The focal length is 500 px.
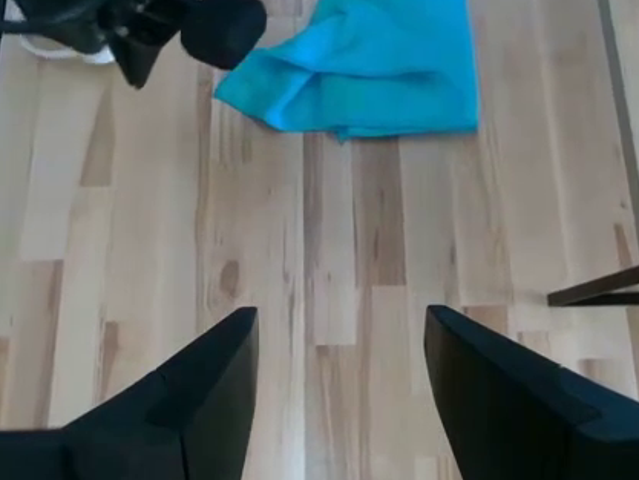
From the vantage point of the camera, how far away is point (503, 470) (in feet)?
0.242

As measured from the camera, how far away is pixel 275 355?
42.0cm

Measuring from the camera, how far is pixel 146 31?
0.311m

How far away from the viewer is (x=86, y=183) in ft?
1.513

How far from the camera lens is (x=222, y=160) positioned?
0.460 meters

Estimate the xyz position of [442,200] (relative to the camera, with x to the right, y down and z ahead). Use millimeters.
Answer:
(107, -35, 442)

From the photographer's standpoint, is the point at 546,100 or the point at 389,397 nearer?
the point at 389,397

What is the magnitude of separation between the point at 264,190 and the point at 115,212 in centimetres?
14.0

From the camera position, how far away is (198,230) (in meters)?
0.446

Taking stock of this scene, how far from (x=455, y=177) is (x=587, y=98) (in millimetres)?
142

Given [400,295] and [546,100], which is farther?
[546,100]

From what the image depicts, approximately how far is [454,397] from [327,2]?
0.453 meters

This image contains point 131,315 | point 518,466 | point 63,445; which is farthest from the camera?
point 131,315

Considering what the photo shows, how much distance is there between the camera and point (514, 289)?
42.4 centimetres

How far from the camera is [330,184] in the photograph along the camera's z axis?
450 mm

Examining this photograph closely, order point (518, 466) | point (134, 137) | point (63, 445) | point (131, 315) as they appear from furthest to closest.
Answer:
point (134, 137), point (131, 315), point (518, 466), point (63, 445)

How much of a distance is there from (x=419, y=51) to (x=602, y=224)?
0.722ft

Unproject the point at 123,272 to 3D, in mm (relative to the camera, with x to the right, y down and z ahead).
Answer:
(-177, 29, 441)

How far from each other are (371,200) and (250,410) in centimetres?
36.4

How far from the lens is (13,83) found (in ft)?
1.604

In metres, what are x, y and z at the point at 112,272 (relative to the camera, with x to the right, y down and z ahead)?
(-0.187, 0.029, 0.442)

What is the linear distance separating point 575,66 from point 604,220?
0.147 meters

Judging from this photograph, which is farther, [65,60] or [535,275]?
[65,60]
